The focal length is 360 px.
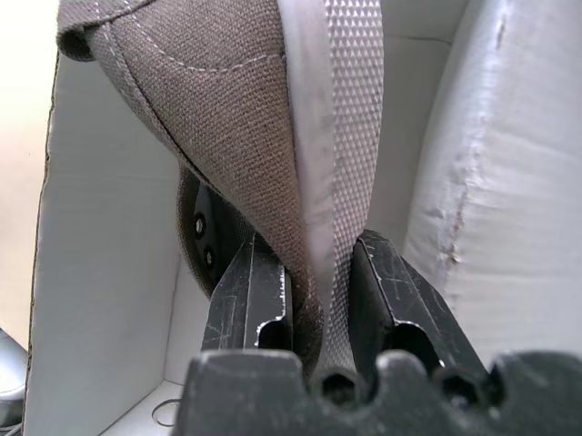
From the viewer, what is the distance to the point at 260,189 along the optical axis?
66mm

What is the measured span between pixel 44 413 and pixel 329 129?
0.569 ft

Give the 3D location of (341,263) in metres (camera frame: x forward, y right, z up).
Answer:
(0.077, 0.012, -0.010)

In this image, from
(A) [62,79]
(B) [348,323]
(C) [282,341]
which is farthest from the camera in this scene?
(A) [62,79]

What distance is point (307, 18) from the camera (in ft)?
0.203

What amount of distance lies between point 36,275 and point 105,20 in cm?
11.3

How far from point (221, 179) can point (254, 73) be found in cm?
2.0

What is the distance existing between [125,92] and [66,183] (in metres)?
0.095

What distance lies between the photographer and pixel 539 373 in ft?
0.166

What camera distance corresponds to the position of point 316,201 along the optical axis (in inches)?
2.79

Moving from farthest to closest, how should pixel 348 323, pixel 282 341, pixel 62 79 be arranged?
pixel 62 79, pixel 348 323, pixel 282 341

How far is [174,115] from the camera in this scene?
0.065 m

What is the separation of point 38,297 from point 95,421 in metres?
0.089

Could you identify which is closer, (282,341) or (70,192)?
(282,341)

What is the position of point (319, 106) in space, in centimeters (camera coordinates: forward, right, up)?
(6.7, 0.6, 2.0)

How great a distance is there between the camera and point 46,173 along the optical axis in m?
0.134

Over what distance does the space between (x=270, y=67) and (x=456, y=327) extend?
2.20 inches

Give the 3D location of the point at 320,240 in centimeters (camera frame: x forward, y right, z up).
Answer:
(7.3, 0.7, -0.5)

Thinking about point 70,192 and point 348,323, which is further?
point 70,192

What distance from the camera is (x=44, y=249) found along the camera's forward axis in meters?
0.139

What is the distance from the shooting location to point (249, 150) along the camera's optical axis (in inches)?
2.55

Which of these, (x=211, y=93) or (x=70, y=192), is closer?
(x=211, y=93)

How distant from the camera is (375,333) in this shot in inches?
2.57
